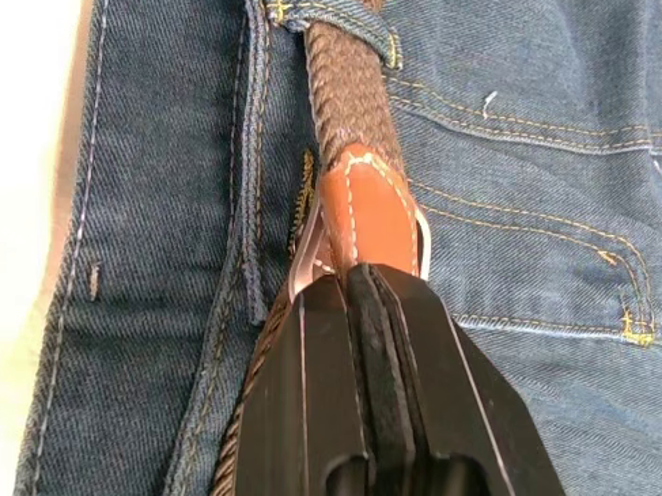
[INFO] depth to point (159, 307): 0.112 meters
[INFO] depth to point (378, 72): 0.129 meters
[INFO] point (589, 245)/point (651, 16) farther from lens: point (651, 16)
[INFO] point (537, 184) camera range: 0.172 meters
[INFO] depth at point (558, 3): 0.193 meters
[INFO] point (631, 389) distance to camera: 0.175 meters
